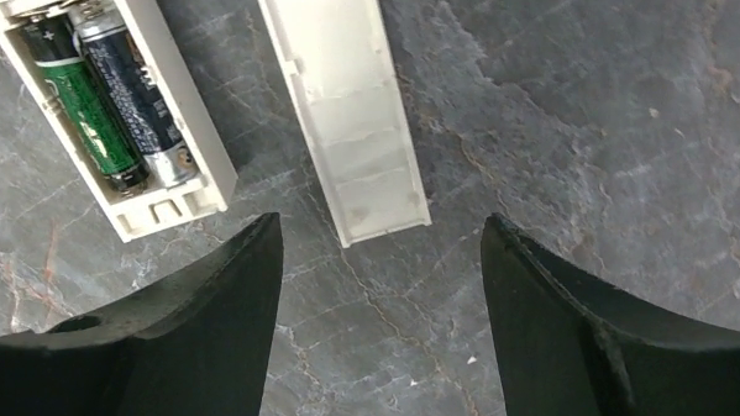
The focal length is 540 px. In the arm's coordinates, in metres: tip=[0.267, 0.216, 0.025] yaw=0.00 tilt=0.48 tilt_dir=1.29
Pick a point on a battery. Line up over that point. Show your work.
Battery: at (46, 33)
Spot straight below the gripper: (375, 198)
Gap right in the image: about -0.072 m
Gap up in the image: about 0.055 m
Image right, in the arm's axes = (cos(yaw), sin(yaw)) = (cos(0.00), sin(0.00)) = (1.000, 0.000)
Image up, in the arm's axes = (-sin(yaw), cos(yaw)) = (0.000, 1.000)
Move = gap right * image right + gap up * image up = -0.072 * (1.000, 0.000) + 0.055 * (0.000, 1.000) = (-0.072, 0.055) m
Target = tip + move = (0.267, 0.216) + (-0.072, 0.055) = (0.195, 0.271) m
Distance to move = sqrt((-0.072)^2 + 0.055^2) = 0.091 m
Lined up before the move (within 0.02 m)? 0.091 >= 0.02, so no
